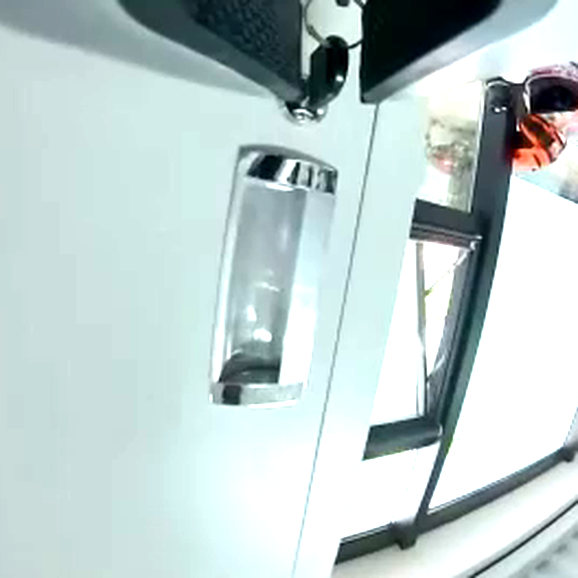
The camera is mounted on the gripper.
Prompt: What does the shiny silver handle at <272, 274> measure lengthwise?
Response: 104 mm

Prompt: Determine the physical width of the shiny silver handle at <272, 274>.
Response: 40 mm

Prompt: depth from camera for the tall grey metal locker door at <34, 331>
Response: 94 mm

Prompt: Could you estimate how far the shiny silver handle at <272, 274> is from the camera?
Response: 129 mm

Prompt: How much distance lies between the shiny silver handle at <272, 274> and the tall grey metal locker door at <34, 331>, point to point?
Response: 92 mm

